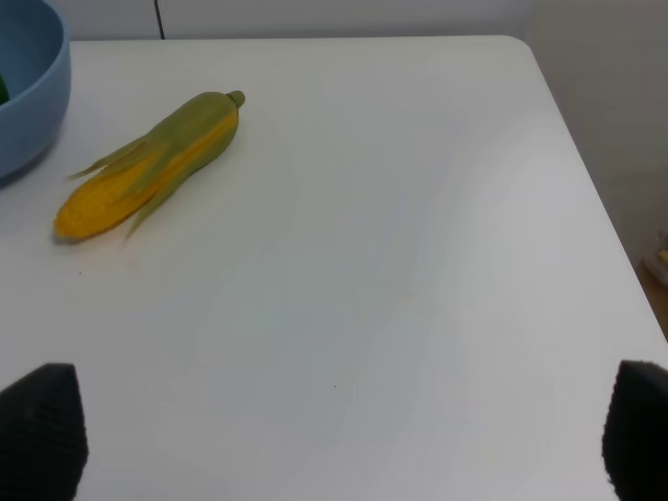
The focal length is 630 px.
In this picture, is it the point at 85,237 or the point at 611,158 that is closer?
the point at 85,237

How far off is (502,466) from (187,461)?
17.8cm

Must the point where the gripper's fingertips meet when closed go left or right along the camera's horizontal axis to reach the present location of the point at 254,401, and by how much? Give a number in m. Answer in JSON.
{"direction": "left", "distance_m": 0.052}

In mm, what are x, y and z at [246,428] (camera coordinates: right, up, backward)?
(-50, -102, -371)

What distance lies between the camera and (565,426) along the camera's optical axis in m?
0.375

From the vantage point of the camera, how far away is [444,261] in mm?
455

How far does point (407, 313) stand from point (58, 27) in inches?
13.62

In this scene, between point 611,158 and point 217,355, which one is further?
point 611,158

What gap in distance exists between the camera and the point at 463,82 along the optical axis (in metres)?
0.594

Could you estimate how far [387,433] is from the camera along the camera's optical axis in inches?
14.55

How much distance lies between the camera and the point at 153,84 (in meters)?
0.590

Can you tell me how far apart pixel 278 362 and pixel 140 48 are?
0.387 meters

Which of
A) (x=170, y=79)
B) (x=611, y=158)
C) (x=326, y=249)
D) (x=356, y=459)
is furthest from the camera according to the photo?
(x=611, y=158)

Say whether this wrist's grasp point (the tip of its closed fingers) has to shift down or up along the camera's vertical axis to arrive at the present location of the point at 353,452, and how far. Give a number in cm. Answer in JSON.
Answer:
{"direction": "down", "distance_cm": 8.3}

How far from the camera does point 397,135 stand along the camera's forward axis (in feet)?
1.794

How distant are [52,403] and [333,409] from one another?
285mm

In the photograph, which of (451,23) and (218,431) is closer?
(218,431)

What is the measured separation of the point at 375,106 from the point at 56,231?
289 millimetres

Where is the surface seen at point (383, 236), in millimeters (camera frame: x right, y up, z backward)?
(39, 13, -471)

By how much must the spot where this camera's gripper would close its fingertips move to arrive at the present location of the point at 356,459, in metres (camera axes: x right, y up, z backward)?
(0.009, -0.086, -0.239)

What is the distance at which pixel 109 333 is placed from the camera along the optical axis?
41.3 centimetres

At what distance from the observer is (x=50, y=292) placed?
43.4cm

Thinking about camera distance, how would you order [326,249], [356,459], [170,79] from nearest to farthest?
1. [356,459]
2. [326,249]
3. [170,79]

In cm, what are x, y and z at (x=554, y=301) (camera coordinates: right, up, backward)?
(15.3, -3.2, -43.4)

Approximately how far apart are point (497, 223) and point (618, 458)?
375mm

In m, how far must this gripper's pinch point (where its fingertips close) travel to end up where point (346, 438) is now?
0.259

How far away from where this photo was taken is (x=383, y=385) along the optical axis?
0.390 meters
